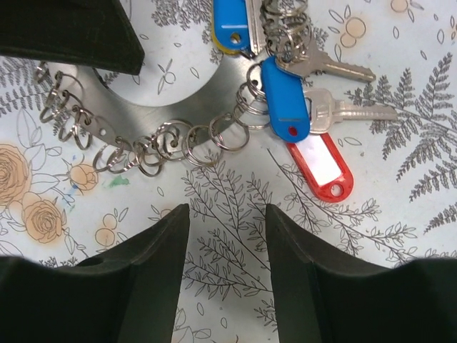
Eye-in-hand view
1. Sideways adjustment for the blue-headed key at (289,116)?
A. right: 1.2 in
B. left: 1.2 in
A.
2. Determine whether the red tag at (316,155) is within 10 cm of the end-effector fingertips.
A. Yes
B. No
A.
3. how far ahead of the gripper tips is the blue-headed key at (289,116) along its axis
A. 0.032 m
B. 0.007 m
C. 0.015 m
A.
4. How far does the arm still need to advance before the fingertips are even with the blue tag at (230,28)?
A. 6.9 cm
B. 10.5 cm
A.
